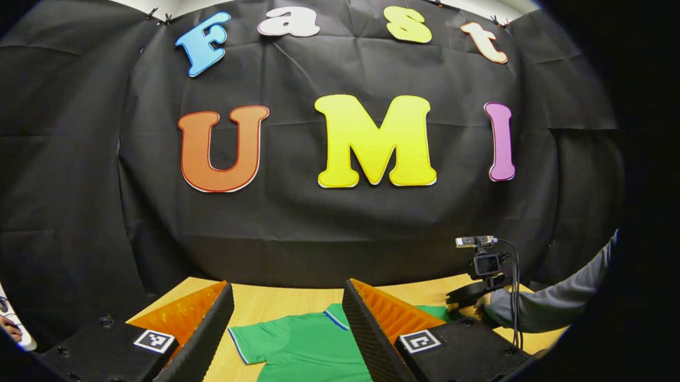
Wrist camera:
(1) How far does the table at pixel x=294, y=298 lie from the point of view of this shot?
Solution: Looks like 0.537 meters.
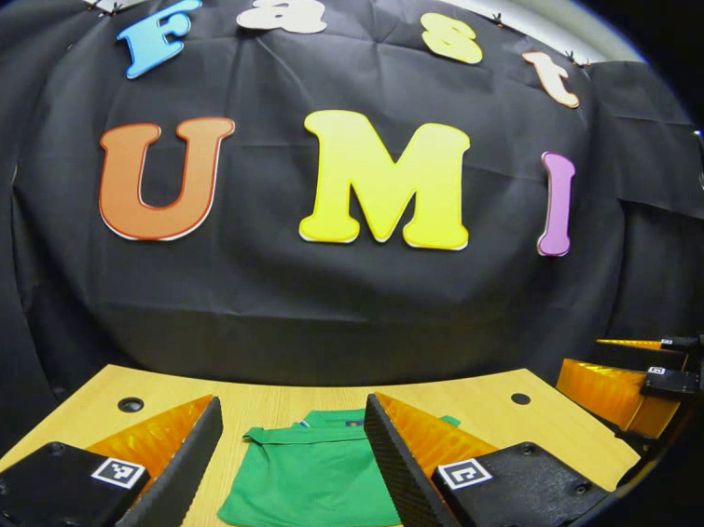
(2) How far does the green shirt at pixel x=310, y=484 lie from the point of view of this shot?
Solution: Looks like 0.279 meters.
